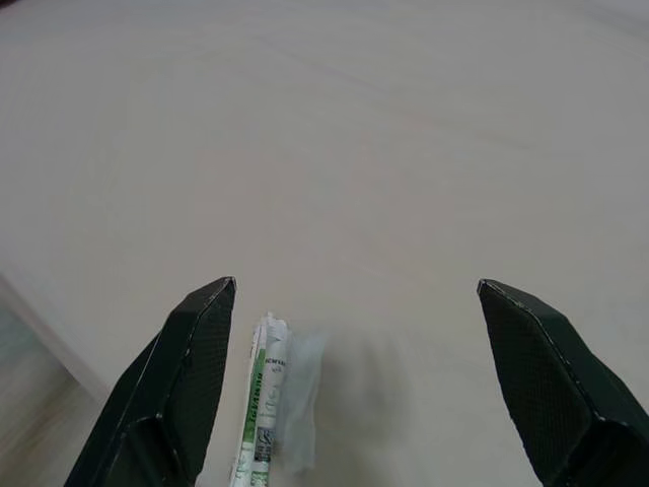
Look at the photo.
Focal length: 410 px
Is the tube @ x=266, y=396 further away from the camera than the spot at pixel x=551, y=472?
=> Yes
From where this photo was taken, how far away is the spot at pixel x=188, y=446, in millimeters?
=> It's about 74 millimeters away.
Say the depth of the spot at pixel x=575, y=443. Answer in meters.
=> Estimated at 0.069 meters.
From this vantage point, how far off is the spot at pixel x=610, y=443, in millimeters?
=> Somewhere near 65 millimeters.
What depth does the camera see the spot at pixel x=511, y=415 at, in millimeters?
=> About 92 millimeters from the camera.
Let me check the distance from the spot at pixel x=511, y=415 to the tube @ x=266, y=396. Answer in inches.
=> I get 9.4 inches.
